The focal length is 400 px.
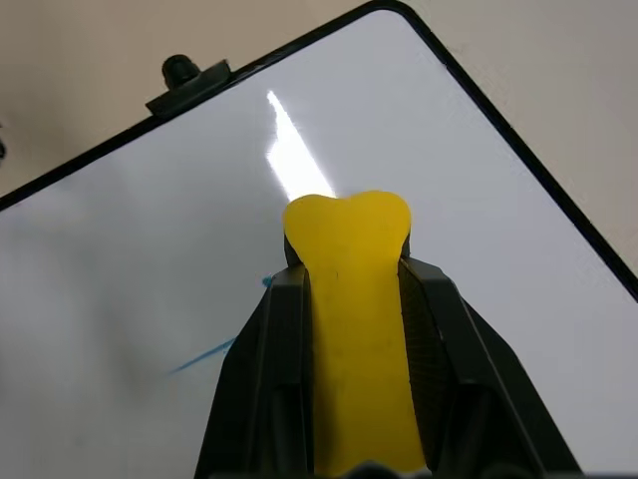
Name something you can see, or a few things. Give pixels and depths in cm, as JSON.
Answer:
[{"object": "stroke", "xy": [204, 355], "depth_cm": 12.0}, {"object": "yellow eraser", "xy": [351, 270], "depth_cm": 9.5}]

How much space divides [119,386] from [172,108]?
94 mm

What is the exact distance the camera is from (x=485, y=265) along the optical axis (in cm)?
12.3

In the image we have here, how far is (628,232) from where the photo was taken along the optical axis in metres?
0.13

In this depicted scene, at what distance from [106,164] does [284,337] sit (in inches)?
4.19

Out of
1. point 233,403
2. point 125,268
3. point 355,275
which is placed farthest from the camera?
point 125,268

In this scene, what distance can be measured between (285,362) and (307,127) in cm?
9.5

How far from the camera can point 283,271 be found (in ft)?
0.30

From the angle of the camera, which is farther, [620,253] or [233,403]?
[620,253]

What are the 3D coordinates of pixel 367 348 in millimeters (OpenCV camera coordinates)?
(12, 24, 87)

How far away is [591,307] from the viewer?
0.389 ft

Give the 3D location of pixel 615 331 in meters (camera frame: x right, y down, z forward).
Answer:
(0.091, 0.028, 0.117)

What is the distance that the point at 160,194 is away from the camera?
5.26 inches

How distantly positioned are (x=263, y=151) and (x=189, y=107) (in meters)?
0.03

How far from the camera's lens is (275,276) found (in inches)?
3.52

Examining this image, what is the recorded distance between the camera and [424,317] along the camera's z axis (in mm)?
75

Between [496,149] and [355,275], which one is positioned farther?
[496,149]

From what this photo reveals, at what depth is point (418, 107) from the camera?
138 mm
